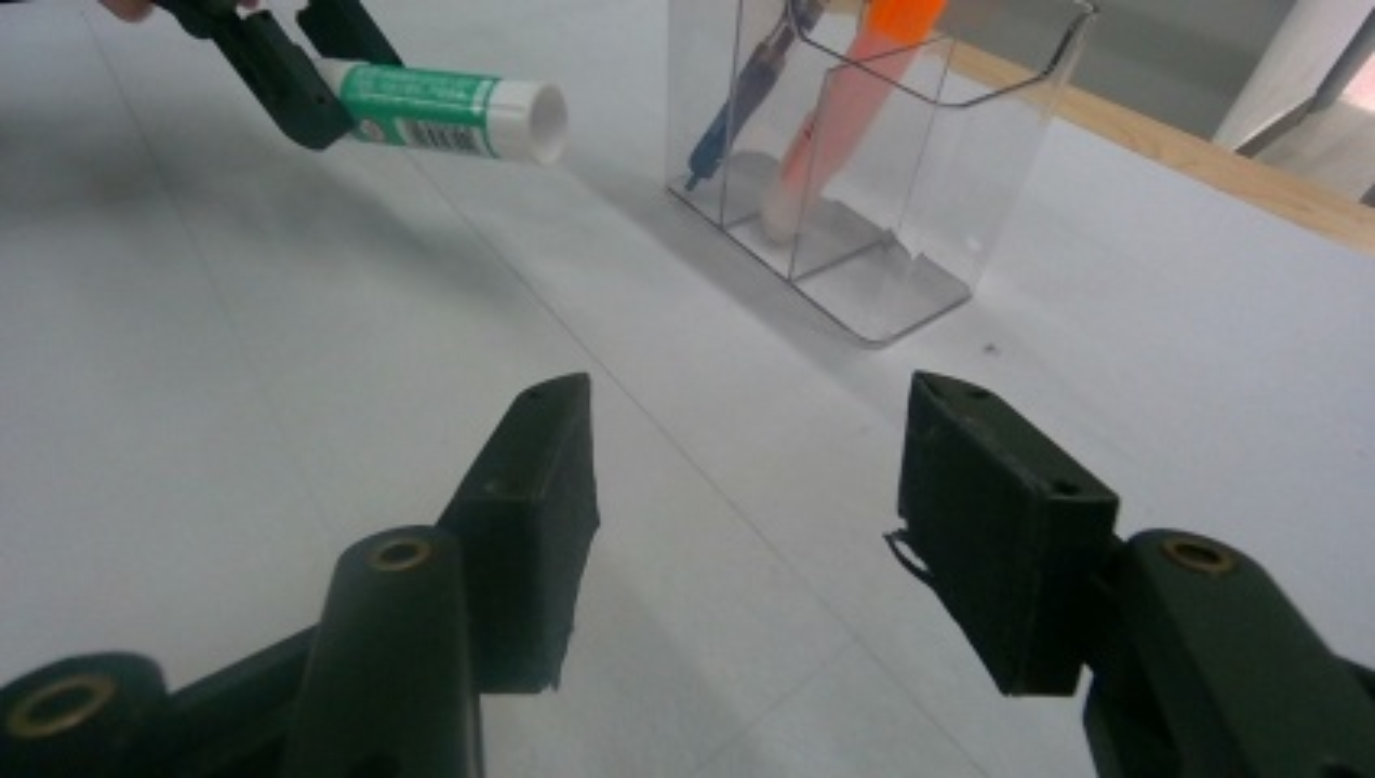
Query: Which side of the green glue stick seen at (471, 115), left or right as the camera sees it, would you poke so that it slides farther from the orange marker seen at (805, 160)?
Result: right
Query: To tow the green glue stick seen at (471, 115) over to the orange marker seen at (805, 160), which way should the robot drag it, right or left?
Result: right
